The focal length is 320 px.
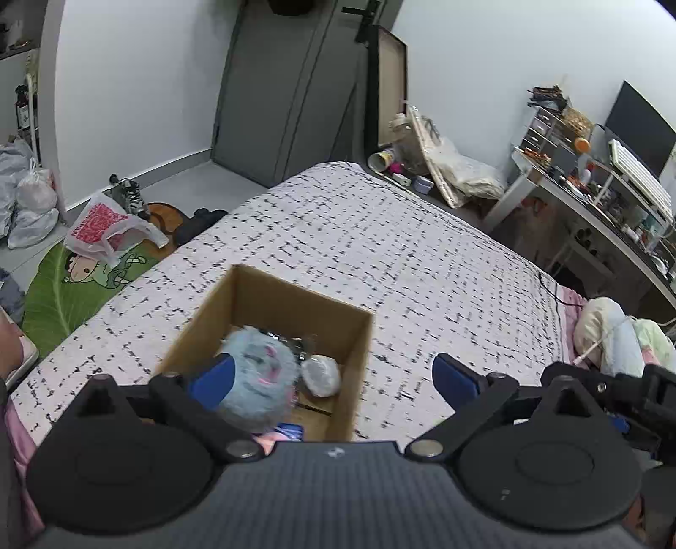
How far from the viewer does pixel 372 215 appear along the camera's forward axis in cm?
63.3

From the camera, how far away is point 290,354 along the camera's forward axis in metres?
0.26

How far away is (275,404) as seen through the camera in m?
0.23

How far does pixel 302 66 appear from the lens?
112.9 cm

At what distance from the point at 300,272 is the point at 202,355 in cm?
21.2

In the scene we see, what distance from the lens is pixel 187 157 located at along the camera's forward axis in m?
1.39

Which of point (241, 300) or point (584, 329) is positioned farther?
point (584, 329)

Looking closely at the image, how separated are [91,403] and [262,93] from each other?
1543 millimetres

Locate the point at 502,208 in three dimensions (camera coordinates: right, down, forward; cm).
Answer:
(48.8, -21.3, 80.6)

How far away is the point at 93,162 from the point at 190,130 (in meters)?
0.56

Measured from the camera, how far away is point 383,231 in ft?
1.97

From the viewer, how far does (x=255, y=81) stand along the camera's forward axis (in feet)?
4.09

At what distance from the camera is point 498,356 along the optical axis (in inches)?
16.42

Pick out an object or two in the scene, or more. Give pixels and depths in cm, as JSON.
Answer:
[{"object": "cluttered desk", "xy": [599, 198], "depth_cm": 71.8}, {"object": "green mat", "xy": [71, 287], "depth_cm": 75.1}, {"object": "fluffy blue plush toy", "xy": [257, 380], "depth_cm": 23.5}, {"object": "bed cover", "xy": [380, 236], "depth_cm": 58.8}, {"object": "open cardboard box", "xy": [270, 291], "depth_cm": 31.4}]

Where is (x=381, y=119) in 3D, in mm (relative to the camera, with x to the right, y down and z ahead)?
(140, -491, 856)

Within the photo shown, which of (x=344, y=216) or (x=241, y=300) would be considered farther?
(x=344, y=216)

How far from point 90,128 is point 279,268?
3.514 ft

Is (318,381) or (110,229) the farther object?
(110,229)
